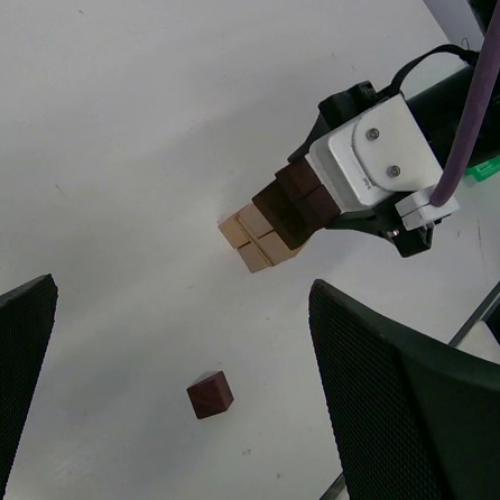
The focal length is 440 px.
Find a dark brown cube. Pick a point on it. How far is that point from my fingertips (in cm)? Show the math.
Where the fingertips would meet: at (179, 286), depth ≈ 14.9 cm
Dark brown cube: at (212, 398), depth ≈ 39.7 cm
Forward = object depth - fingertip depth = 39.7 - 14.9 = 24.8 cm
Right of the fingertips ≈ 2.0 cm
Down from the fingertips ≈ 13.2 cm
Total distance = √(forward² + right² + down²) = √(24.8² + 2.0² + 13.2²) = 28.2 cm
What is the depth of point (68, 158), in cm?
41.7
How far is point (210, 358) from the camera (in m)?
0.417
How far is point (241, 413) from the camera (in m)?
0.414
